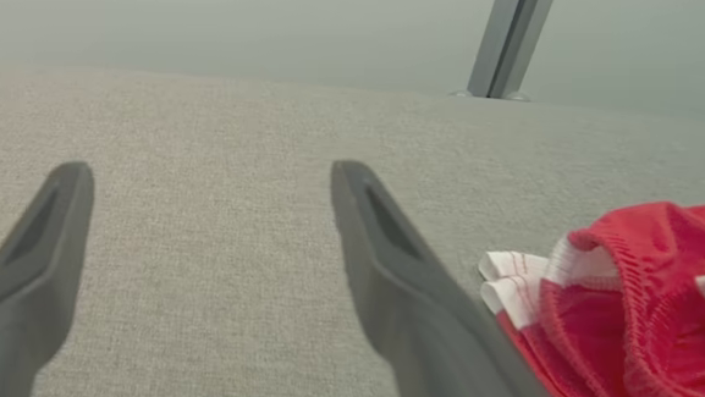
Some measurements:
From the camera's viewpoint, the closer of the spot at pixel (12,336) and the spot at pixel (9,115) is the spot at pixel (12,336).
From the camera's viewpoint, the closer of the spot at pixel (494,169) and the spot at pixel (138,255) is the spot at pixel (138,255).
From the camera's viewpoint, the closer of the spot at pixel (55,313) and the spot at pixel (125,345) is the spot at pixel (55,313).
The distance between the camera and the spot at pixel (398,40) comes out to 65.1 cm.
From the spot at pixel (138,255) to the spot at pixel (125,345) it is 5.1 cm.
